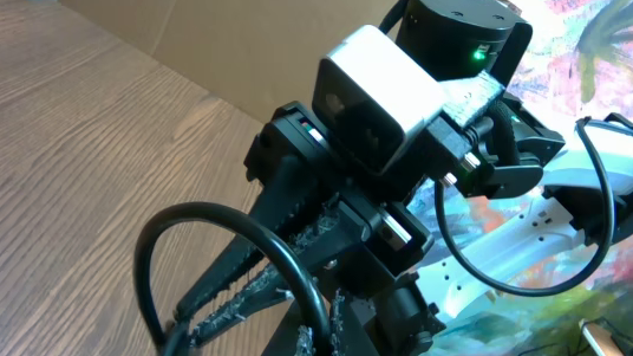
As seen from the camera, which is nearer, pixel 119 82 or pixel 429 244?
pixel 429 244

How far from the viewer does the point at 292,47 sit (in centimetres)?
86.1

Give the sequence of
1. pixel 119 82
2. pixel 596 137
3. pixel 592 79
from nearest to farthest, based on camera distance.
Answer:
pixel 596 137 < pixel 119 82 < pixel 592 79

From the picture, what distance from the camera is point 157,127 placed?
70.7 cm

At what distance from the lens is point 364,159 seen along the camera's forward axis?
0.531ft

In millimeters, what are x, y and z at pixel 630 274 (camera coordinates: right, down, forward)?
(1032, 319, 1219)

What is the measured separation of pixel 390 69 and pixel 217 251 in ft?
1.623

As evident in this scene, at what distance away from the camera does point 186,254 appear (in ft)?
1.756

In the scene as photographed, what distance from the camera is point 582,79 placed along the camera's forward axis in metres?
0.909

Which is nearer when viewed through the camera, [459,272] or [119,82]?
[459,272]

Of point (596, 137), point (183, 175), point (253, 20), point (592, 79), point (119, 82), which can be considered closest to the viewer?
point (596, 137)

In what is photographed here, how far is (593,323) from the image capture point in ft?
4.372

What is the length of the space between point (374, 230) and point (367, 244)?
2.4cm

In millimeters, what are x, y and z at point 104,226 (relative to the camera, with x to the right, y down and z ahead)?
(-270, 62, 494)

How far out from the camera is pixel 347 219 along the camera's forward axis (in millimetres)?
167

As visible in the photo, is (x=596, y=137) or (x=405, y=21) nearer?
(x=405, y=21)

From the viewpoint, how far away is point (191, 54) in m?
0.881

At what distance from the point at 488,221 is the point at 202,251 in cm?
89.3

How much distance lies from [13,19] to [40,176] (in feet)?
1.297

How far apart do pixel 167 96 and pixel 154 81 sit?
5.1cm

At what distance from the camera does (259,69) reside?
0.891 meters

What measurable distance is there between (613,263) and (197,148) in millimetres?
1313

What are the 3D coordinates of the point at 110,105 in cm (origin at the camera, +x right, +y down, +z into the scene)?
(-35.8, -12.5, 67.5)
